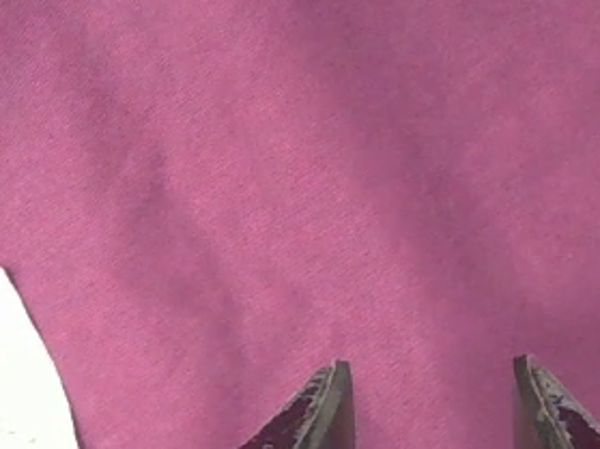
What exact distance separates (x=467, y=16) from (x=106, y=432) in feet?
0.428

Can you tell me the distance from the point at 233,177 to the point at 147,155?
20 mm

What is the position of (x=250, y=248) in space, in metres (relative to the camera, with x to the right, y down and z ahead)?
(-0.011, 0.006, 0.223)

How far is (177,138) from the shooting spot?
220 millimetres

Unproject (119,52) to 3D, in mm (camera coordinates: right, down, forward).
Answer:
(-39, -38, 217)

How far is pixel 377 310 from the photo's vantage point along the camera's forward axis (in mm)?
224

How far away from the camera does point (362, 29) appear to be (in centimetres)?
21.6

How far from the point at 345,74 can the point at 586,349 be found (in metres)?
0.090

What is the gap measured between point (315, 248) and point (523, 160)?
0.177 feet

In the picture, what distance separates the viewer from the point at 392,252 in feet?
0.730

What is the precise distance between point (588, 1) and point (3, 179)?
0.460ft

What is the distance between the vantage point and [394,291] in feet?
0.734

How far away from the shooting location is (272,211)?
0.222 meters

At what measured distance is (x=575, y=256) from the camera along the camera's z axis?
0.728 ft

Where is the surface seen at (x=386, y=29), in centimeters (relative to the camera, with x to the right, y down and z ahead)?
(2.0, -4.5, 21.6)

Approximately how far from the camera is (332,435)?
0.385 ft

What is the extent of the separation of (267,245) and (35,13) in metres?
0.071

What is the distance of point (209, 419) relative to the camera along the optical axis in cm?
22.8
